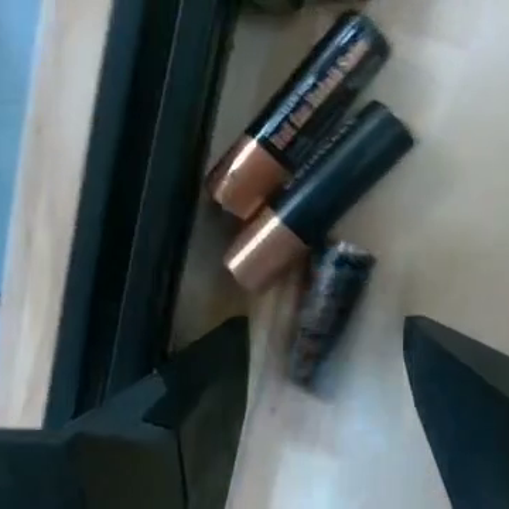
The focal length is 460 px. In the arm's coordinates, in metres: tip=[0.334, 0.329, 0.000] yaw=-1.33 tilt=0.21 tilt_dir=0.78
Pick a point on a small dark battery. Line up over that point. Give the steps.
Small dark battery: pixel (323, 306)
Spot straight below the gripper: (335, 338)
Gap right in the picture: about -0.003 m
Gap up in the picture: about 0.009 m
Picture right, in the arm's axes = (cos(yaw), sin(yaw)) = (cos(-1.33), sin(-1.33)) = (0.238, -0.971)
Picture up, in the arm's axes = (-sin(yaw), cos(yaw)) = (0.971, 0.238)
Move = gap right * picture right + gap up * picture up = -0.003 * (0.238, -0.971) + 0.009 * (0.971, 0.238) = (0.008, 0.005) m
Target = tip + move = (0.334, 0.329) + (0.008, 0.005) = (0.342, 0.334) m
Distance to move = sqrt(0.008^2 + 0.005^2) = 0.009 m
Lined up before moving (within 0.02 m)? 0.009 < 0.02, so yes
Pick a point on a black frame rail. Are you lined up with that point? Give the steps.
Black frame rail: pixel (150, 184)
Spot straight below the gripper: (335, 338)
Gap right in the picture: about -0.038 m
Gap up in the picture: about 0.036 m
Picture right, in the arm's axes = (cos(yaw), sin(yaw)) = (cos(-1.33), sin(-1.33)) = (0.238, -0.971)
Picture up, in the arm's axes = (-sin(yaw), cos(yaw)) = (0.971, 0.238)
Move = gap right * picture right + gap up * picture up = -0.038 * (0.238, -0.971) + 0.036 * (0.971, 0.238) = (0.026, 0.045) m
Target = tip + move = (0.334, 0.329) + (0.026, 0.045) = (0.360, 0.374) m
Distance to move = sqrt(0.026^2 + 0.045^2) = 0.052 m
Lined up (within 0.02 m)? 0.052 >= 0.02, so no
